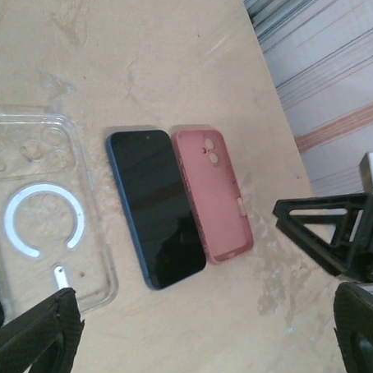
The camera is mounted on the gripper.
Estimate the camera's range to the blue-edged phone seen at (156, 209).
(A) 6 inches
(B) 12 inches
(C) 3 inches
B
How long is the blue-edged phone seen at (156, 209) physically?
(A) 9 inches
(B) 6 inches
B
